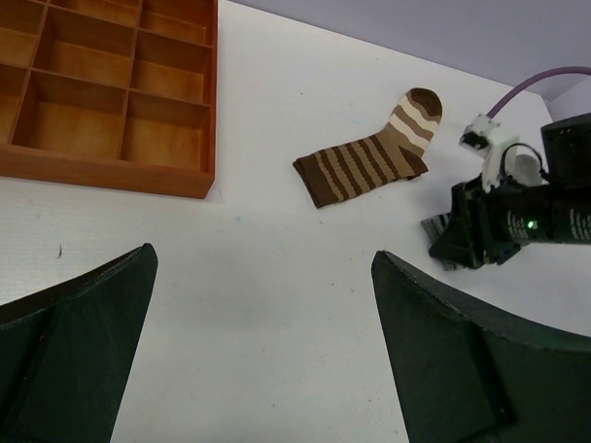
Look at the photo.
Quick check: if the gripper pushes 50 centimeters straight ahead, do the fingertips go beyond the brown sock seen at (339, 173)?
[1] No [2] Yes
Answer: [2]
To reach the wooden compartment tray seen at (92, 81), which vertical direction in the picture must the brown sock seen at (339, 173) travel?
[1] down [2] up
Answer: [2]
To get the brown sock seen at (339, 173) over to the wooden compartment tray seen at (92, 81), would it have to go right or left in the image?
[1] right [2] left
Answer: [2]
